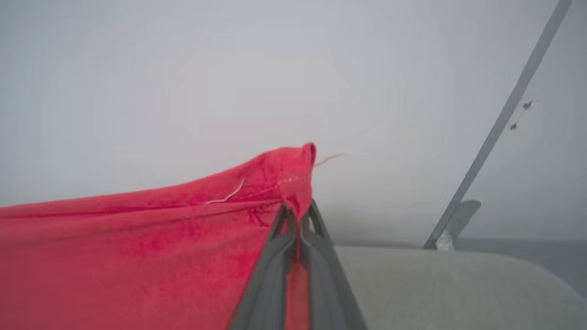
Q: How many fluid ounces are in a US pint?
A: There are 16 US fluid ounces in a US pint.
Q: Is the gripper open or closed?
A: The gripper is closed, with its fingertips together on the fabric.
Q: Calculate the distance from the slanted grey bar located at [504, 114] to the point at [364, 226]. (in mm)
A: about 304 millimeters
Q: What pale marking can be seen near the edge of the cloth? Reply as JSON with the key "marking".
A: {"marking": "a light line that looks like thread or stitching"}
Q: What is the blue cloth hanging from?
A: The cloth is red, not blue, and its raised corner is at the tips of the gripper.
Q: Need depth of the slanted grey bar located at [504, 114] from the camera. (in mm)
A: about 326 millimeters
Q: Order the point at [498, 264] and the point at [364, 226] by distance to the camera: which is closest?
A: the point at [498, 264]
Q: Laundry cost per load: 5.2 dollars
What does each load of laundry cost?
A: 5.2 dollars
